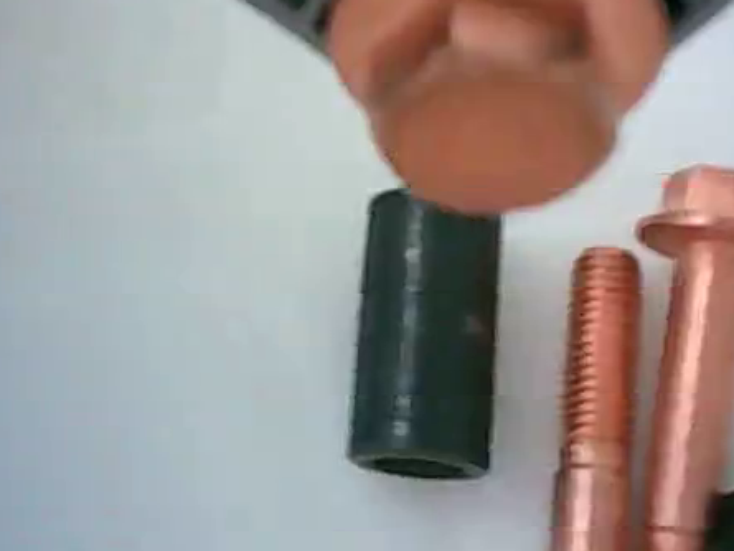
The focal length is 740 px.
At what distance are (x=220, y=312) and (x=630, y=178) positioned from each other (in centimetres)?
12.6

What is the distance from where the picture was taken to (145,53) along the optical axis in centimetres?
19.7

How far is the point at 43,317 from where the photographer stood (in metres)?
0.226

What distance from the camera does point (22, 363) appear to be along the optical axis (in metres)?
0.232

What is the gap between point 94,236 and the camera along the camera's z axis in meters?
0.217

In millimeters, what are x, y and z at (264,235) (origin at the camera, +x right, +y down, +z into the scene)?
(-30, -12, 219)

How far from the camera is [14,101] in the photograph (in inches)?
7.89

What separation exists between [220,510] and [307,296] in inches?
3.39

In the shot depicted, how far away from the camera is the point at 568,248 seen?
8.85 inches

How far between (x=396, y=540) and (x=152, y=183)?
14.7 centimetres

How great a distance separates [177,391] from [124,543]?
0.214ft

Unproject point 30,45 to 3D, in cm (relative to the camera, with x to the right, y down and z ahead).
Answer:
(-9.2, -6.3, 19.5)

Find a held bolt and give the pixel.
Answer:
(494, 68)

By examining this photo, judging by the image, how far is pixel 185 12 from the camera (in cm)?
19.4

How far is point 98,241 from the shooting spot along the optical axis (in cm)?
21.7
